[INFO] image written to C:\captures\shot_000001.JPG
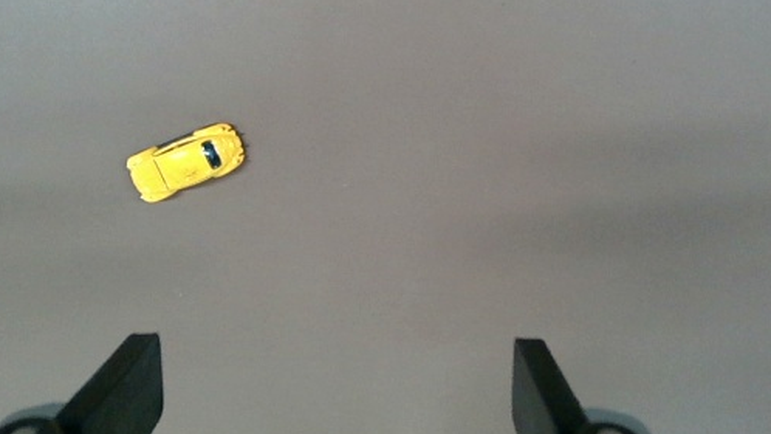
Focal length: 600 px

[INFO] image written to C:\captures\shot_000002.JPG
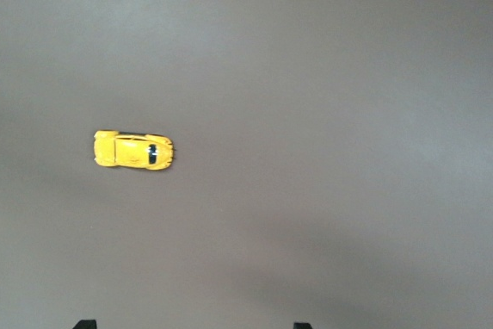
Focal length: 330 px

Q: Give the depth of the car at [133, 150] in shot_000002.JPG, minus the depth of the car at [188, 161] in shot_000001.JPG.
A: -100 millimetres
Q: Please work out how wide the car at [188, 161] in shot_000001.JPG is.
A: 44 millimetres
